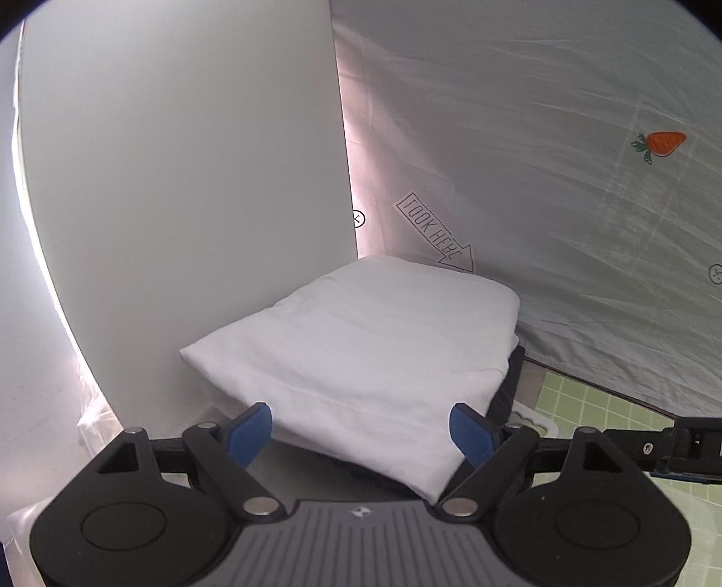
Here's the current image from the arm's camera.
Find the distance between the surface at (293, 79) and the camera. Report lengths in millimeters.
339

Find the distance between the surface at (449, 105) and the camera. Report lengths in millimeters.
326

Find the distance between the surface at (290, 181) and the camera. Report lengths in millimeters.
397

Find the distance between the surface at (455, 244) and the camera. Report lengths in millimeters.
441

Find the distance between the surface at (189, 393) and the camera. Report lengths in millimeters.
342

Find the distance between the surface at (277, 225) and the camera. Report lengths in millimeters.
400

